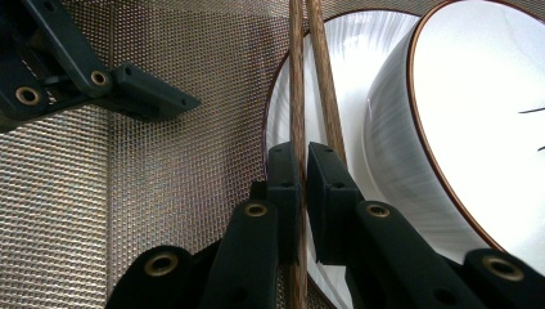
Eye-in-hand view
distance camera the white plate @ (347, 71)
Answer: 16.3 centimeters
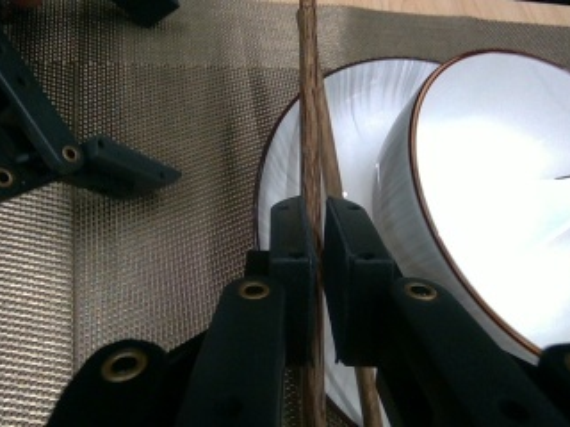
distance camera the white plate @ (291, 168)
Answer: 16.4 centimeters
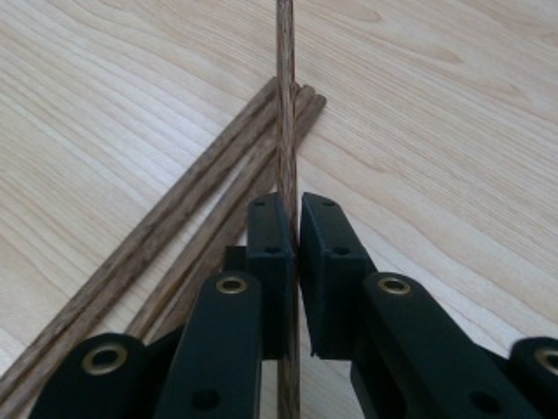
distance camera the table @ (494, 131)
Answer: 19.5 centimeters
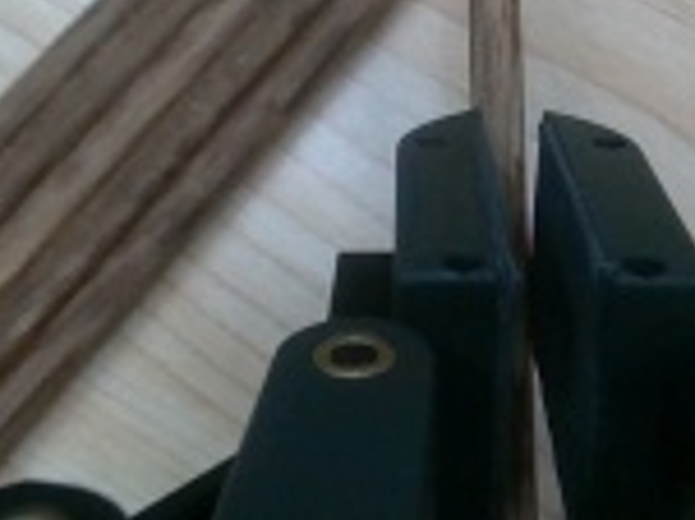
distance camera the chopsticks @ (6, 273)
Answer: 12.8 centimeters
